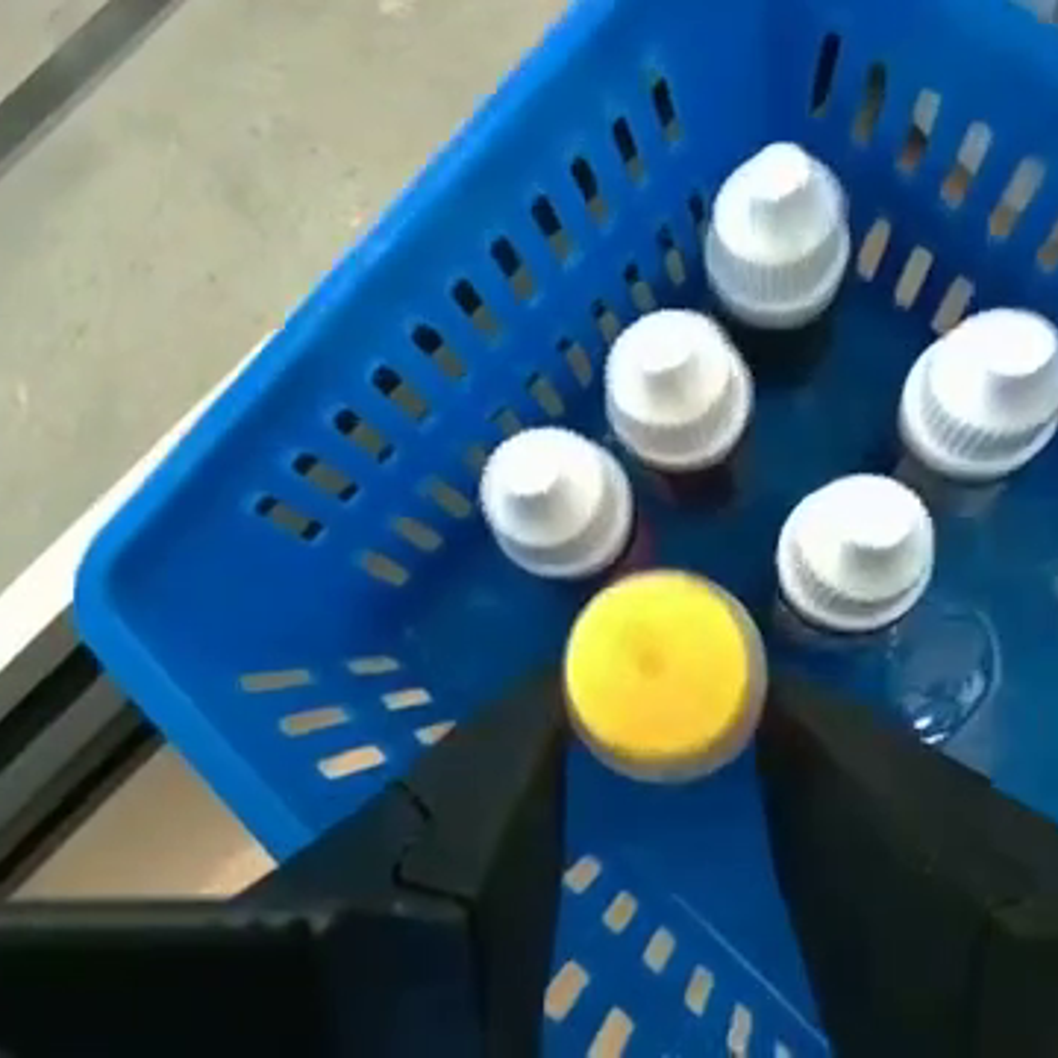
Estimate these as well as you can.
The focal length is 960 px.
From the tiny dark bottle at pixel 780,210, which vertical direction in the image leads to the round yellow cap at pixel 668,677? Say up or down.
down
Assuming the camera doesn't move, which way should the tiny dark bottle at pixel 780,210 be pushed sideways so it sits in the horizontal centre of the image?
left
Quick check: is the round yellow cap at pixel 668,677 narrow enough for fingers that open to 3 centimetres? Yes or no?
yes
